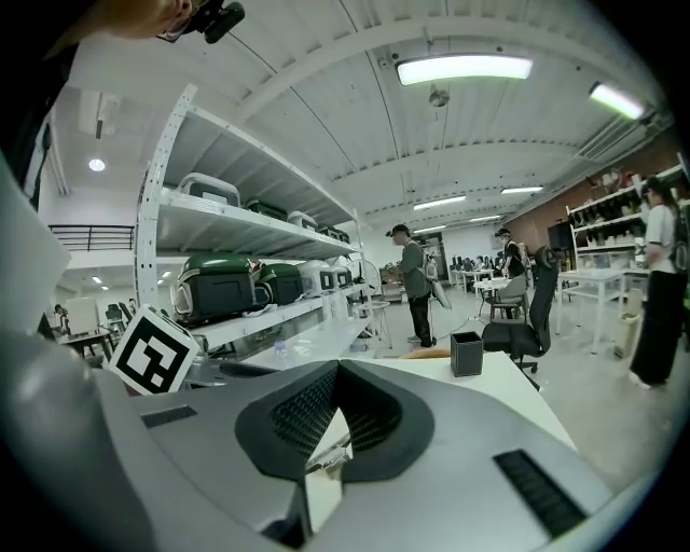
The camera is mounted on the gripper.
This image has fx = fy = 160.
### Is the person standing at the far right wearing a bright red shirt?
No, the shirt is white.

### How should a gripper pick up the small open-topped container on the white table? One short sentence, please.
Grip it gently by its opposite sides and keep it upright so anything inside stays in.

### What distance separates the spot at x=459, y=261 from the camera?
4.02 meters

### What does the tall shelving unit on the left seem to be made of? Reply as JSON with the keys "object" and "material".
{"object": "shelving unit", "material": "painted metal"}

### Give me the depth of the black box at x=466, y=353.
0.39 meters

